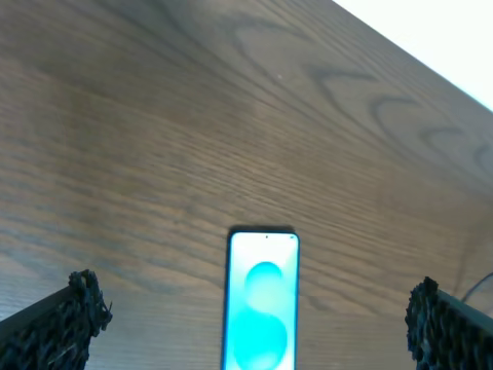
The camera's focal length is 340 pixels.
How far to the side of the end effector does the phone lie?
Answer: 0.5 cm to the right
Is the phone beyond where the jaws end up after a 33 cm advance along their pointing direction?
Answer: no
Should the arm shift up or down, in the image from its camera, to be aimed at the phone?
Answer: down
